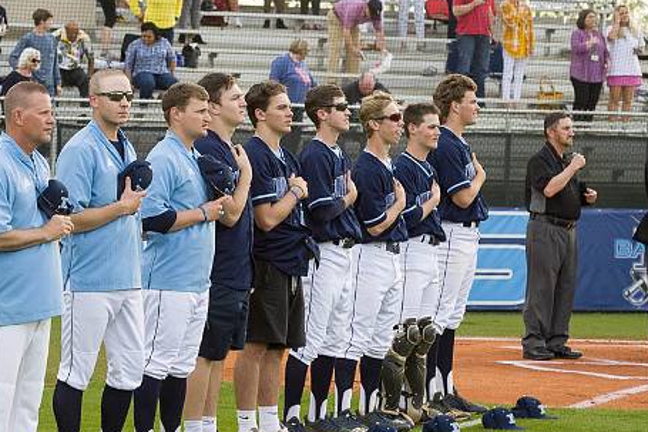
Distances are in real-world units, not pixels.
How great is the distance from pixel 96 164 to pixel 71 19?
18991 mm

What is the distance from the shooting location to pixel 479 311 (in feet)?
68.3

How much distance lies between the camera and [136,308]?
8.63 m

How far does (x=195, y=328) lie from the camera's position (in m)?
9.06

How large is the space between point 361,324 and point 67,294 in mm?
2824

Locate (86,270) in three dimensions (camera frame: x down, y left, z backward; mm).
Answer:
(298, 1306, -8485)

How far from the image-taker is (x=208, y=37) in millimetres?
26181

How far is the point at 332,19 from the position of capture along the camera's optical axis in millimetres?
24597

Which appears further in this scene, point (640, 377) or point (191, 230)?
point (640, 377)

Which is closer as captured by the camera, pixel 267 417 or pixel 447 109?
pixel 267 417

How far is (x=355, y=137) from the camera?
19955mm

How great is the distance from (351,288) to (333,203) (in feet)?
2.35

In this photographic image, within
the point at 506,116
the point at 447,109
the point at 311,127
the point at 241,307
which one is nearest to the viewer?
the point at 241,307

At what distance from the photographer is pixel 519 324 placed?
19.2 metres

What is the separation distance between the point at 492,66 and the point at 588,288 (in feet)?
20.2

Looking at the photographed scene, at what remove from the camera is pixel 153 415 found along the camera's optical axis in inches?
359

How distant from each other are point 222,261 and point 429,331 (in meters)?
2.37

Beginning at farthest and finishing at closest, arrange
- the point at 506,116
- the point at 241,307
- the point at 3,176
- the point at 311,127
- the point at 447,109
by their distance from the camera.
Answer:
the point at 506,116 > the point at 311,127 > the point at 447,109 > the point at 241,307 > the point at 3,176

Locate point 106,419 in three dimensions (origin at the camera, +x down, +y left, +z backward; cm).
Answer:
(115, 123, -875)

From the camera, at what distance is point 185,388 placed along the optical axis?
9284 mm

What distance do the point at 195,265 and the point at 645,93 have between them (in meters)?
18.8

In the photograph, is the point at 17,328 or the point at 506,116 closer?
the point at 17,328

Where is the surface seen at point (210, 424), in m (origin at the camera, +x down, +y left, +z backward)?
(1.30, 0.71, -9.70)
